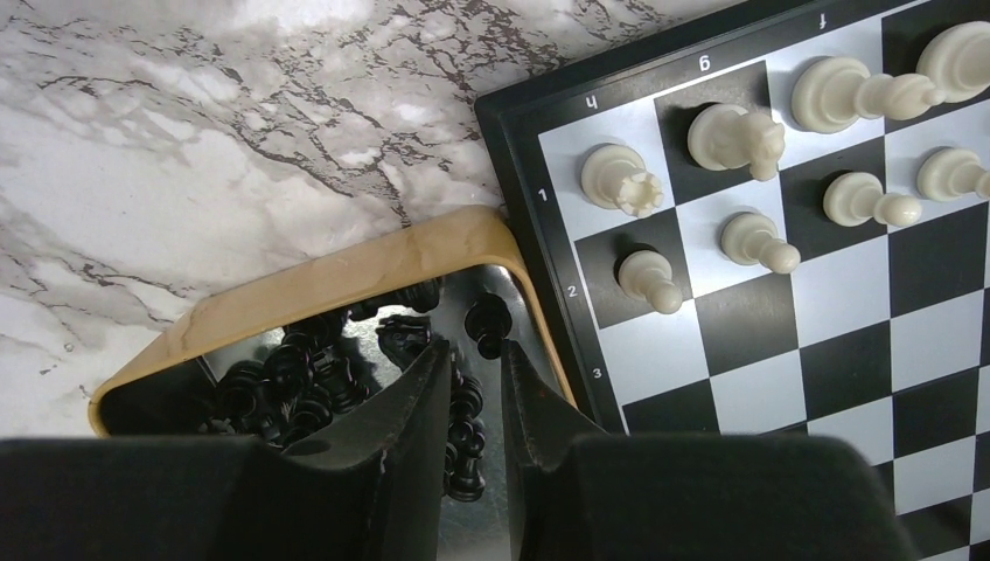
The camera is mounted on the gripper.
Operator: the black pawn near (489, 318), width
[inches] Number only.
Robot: 0.6
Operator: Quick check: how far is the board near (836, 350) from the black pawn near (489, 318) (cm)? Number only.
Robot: 11.9
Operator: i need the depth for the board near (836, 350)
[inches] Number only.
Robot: 6.8
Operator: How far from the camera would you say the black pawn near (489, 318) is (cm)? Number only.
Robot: 16.7
